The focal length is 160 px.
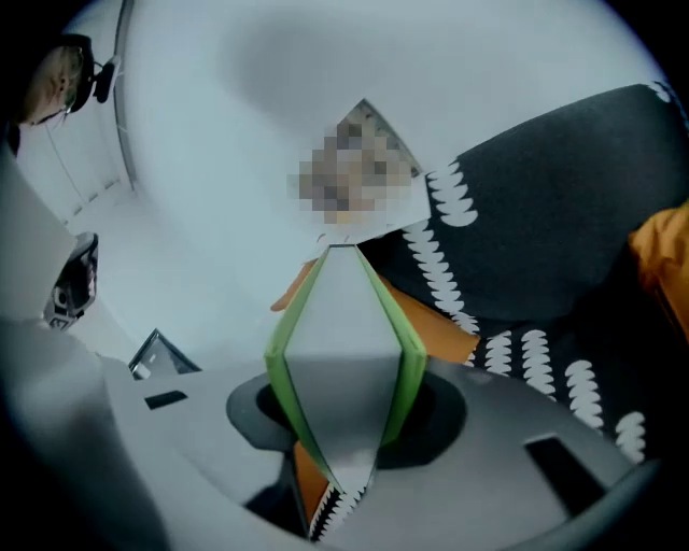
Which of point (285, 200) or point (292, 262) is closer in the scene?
point (285, 200)

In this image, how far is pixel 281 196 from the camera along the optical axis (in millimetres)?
376

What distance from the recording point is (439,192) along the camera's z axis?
20.3 centimetres

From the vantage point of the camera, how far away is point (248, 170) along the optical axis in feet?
1.167

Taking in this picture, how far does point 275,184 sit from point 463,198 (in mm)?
398

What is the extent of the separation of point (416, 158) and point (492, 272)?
206 millimetres

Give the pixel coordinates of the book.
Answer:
(339, 323)

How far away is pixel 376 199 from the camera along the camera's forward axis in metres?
0.281

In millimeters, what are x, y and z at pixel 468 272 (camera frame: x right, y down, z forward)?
(186, -2, 212)

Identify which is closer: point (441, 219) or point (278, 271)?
point (441, 219)

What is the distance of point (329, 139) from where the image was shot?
23.2 cm

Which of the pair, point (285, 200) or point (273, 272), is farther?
point (273, 272)

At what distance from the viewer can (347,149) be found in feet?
0.773

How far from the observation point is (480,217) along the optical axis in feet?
0.579

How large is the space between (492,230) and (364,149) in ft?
0.750

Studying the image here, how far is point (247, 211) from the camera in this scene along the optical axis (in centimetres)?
47.1

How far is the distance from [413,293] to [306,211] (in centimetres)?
30.4

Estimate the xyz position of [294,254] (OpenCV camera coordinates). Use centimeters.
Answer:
(-16.9, -6.4, 51.9)
